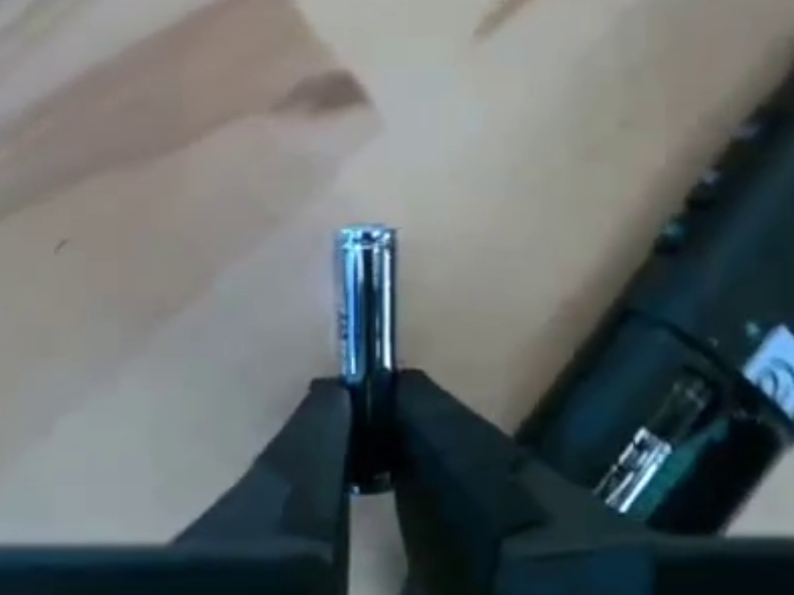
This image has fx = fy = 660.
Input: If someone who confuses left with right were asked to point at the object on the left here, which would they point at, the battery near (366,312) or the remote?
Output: The remote.
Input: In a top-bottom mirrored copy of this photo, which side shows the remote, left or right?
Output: Right.
